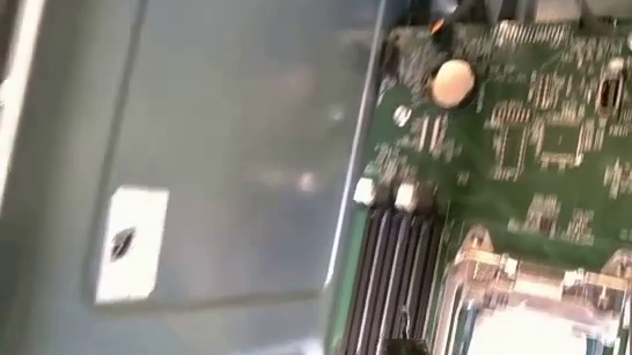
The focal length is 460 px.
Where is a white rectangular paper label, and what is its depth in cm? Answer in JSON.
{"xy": [137, 209], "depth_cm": 12.7}
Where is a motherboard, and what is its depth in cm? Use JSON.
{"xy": [577, 175], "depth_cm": 17.8}
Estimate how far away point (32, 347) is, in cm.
10.9
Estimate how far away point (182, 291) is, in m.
0.14
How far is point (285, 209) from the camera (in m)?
0.18
